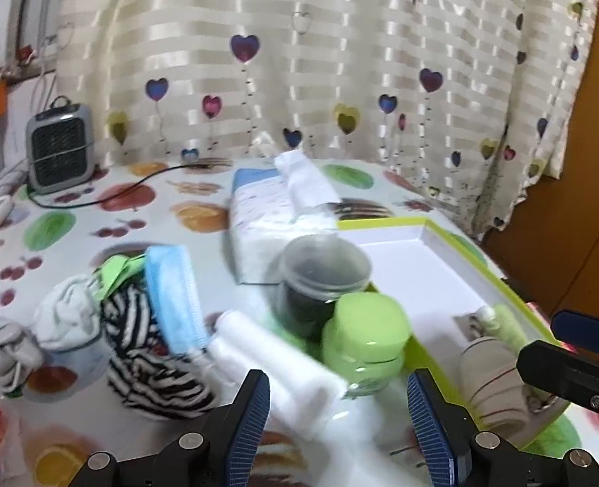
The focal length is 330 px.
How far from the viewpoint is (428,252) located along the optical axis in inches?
15.55

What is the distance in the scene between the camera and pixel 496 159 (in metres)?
0.896

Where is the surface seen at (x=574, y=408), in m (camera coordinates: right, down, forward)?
(0.261, 0.149, 0.200)

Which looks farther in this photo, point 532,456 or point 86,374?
point 86,374

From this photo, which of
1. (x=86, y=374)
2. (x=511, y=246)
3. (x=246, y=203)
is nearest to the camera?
(x=86, y=374)

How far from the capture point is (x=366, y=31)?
23.71 inches

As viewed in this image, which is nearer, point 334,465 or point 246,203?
point 334,465

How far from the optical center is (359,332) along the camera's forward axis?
7.41 inches

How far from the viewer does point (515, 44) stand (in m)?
0.656

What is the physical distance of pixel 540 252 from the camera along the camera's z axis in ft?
2.855

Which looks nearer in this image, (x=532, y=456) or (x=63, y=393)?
(x=532, y=456)

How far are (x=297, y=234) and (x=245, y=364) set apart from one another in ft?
0.378

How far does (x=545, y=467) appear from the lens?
0.165ft

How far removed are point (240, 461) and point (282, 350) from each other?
0.443 feet

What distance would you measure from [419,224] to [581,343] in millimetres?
291

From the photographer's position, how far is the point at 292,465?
0.166 metres

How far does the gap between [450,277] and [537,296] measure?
2.695 feet

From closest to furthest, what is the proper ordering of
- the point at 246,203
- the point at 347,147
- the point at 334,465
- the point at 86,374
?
the point at 334,465 < the point at 86,374 < the point at 246,203 < the point at 347,147

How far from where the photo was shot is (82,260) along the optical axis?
29.9cm

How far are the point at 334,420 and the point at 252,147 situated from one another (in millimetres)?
644

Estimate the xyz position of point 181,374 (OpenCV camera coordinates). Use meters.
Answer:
(-0.079, 0.082, 0.192)

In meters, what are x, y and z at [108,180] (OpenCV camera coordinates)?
(-0.317, -0.115, 0.474)

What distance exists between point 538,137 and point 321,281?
929mm
